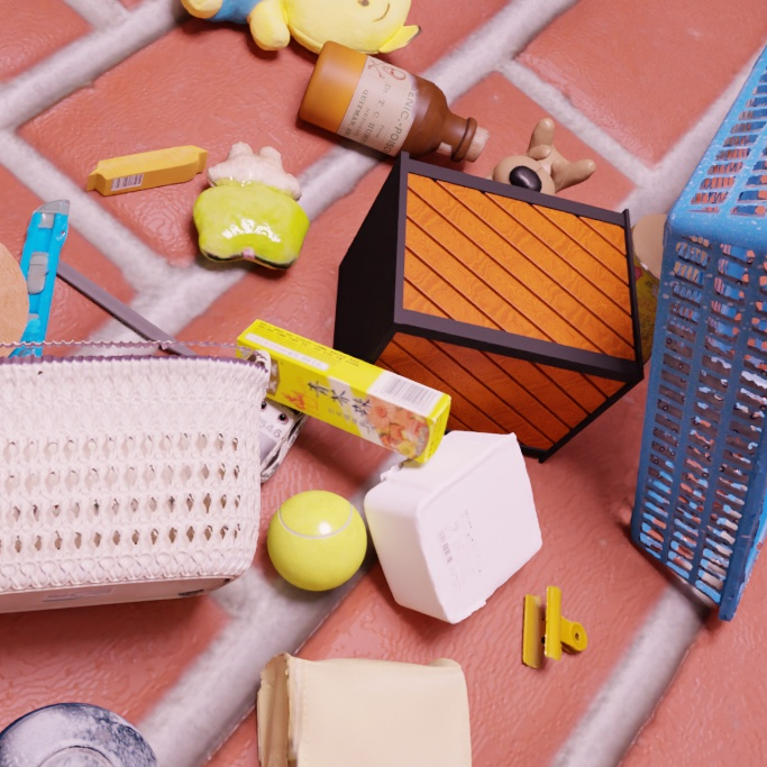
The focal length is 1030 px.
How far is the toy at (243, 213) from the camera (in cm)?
80.1
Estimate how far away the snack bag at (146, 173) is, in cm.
80.0
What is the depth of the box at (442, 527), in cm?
70.1
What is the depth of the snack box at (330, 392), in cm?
68.3
